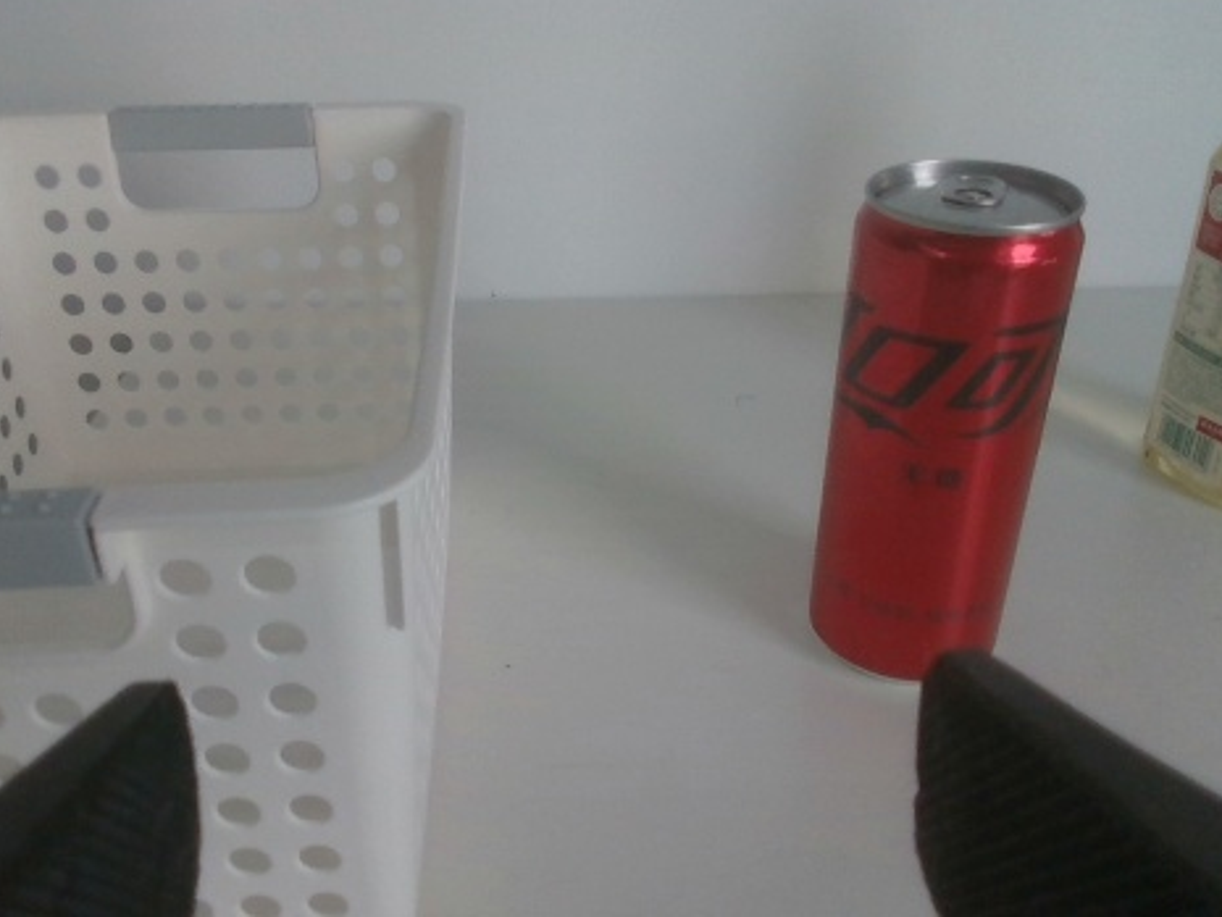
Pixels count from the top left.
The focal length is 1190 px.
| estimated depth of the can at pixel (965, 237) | 29.0 centimeters |
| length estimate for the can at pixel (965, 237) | 15.1 centimeters |
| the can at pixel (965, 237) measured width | 5.4 centimeters |
